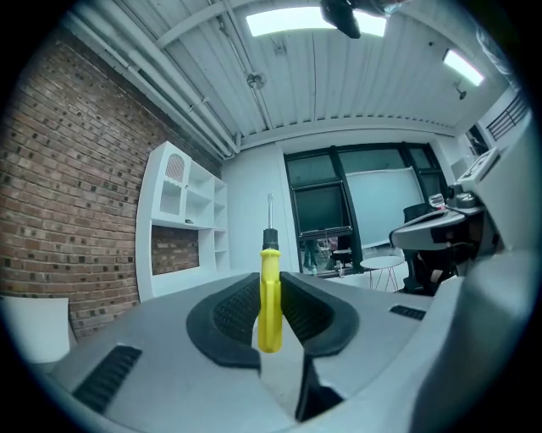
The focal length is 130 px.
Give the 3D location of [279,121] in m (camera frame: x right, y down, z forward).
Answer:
(0.154, -1.444, 1.735)

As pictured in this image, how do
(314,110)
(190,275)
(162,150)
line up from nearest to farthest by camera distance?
(162,150)
(190,275)
(314,110)

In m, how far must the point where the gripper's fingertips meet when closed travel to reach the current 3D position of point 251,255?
1.67

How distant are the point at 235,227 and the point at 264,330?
1777mm

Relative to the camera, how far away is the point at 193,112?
1.04 metres

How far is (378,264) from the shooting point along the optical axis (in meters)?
1.05

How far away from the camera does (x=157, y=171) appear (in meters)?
0.71

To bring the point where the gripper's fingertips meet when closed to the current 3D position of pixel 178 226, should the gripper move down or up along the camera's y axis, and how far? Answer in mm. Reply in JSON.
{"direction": "down", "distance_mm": 60}

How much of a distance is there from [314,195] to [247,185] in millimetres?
1075

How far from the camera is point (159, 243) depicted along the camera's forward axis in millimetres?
910

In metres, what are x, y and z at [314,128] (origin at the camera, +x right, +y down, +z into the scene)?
(0.711, -1.344, 1.718)

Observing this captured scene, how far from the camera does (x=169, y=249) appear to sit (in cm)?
100.2

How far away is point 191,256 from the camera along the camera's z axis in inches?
49.48

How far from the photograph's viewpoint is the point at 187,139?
4.289ft

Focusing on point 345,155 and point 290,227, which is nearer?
point 290,227

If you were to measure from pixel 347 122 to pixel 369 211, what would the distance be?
148.8 centimetres

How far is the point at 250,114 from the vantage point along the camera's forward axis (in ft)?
5.16

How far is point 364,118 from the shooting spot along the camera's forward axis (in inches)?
61.05

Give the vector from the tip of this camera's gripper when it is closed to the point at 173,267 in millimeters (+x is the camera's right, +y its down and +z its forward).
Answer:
(-922, 464, 886)

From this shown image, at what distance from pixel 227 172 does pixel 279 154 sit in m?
0.89

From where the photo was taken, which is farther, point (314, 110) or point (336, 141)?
point (336, 141)

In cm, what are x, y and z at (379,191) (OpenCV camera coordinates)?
(186.0, -37.3, 173.7)

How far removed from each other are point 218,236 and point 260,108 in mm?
1842

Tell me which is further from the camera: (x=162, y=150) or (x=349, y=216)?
(x=349, y=216)

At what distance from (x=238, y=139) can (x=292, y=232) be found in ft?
5.40

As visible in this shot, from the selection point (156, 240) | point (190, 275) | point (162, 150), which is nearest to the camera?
point (162, 150)

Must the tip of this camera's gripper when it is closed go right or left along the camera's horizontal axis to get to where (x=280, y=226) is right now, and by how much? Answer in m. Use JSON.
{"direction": "right", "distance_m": 0.146}
